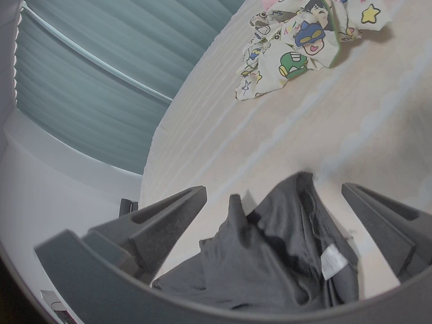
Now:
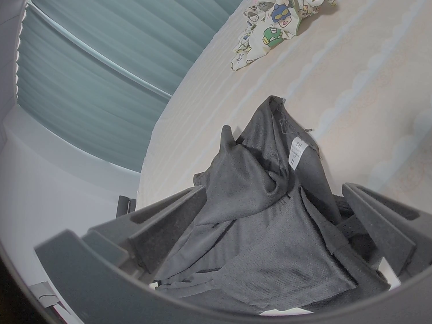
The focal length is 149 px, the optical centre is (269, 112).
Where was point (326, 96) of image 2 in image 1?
hidden
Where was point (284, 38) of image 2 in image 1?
[310, 68]
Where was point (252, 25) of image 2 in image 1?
[261, 38]
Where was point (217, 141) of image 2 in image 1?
[222, 202]
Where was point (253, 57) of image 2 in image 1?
[265, 90]
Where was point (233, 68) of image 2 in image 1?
[237, 98]
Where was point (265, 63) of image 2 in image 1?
[283, 104]
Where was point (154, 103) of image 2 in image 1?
[153, 106]
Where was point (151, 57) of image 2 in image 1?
[149, 59]
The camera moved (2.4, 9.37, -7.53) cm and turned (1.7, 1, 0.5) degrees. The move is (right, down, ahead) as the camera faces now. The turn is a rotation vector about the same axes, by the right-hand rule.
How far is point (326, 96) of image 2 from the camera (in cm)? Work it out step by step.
Same point in image 1: hidden, so can't triangulate
Depth by eye ≈ 16.8 cm
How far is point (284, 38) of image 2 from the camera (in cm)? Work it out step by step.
Same point in image 1: (310, 68)
Lens distortion: too large to triangulate
Depth by eye ≈ 29.4 cm
